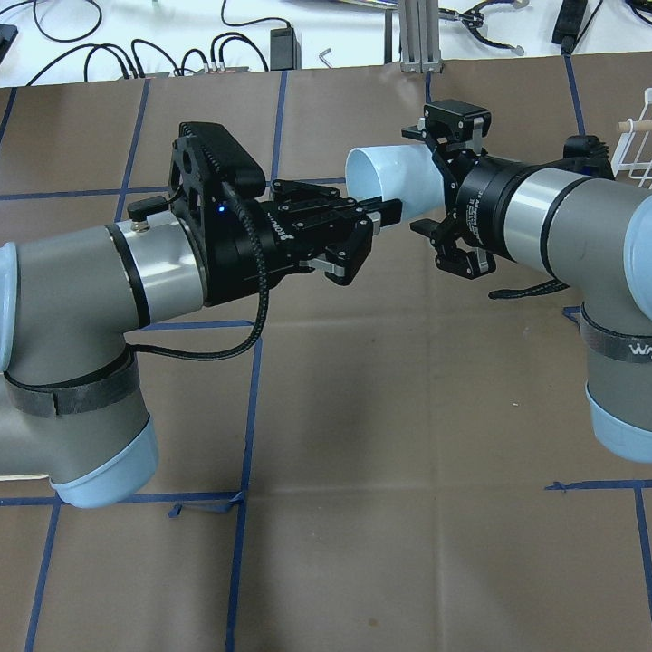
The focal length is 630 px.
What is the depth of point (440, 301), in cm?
89.1
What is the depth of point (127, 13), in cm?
129.3
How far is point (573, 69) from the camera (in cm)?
105.1
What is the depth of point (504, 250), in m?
0.468
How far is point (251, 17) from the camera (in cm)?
127.4
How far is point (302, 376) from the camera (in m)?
0.859
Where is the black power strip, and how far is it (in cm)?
(569, 18), 121.3 cm
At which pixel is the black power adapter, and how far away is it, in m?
(284, 50), 1.205 m
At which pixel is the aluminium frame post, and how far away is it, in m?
(418, 40), 1.006 m
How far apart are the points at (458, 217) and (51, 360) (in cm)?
30.4
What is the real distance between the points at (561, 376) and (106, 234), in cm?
59.0
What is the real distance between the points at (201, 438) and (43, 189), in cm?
52.4
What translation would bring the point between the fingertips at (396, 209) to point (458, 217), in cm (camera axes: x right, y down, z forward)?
5.2, 1.8, -6.0
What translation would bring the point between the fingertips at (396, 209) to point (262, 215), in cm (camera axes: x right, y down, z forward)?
-9.5, 2.1, -9.5
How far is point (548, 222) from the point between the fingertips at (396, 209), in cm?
18.1
